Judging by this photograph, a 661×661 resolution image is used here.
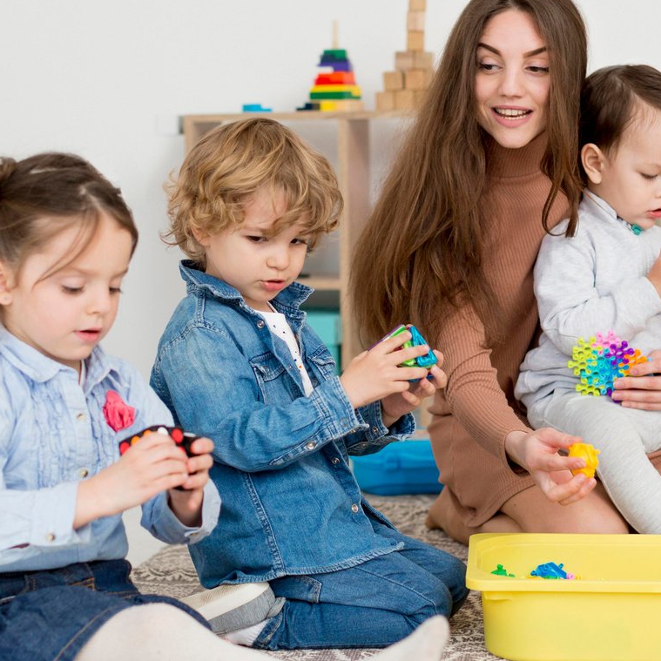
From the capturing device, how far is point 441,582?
5.09 ft

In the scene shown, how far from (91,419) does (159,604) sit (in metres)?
0.23

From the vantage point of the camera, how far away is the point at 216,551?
149cm

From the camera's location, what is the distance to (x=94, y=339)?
1.28 m

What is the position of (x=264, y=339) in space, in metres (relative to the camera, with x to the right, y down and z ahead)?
(-0.08, 0.01, 1.51)

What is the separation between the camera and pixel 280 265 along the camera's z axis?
1.45 m

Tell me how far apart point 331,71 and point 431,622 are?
7.21 feet

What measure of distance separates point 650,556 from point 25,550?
2.60ft

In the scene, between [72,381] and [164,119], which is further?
[164,119]

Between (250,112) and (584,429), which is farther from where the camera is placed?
(250,112)

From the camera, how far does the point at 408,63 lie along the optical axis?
2.93 meters

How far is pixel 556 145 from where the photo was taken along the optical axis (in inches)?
68.7

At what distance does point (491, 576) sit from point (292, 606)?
0.84 feet

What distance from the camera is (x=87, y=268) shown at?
1251 mm

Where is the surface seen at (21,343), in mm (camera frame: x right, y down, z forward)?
(-331, 14, 1278)

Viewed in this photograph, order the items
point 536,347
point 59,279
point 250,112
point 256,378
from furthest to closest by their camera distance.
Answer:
1. point 250,112
2. point 536,347
3. point 256,378
4. point 59,279

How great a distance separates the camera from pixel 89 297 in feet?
4.12

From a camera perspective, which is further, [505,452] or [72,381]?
[505,452]

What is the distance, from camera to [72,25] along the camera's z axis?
3.32m

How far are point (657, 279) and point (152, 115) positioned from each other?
195cm

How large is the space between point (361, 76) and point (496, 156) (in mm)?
1421

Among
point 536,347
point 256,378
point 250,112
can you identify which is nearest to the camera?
point 256,378

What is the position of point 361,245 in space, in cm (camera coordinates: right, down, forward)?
(5, -13, 185)
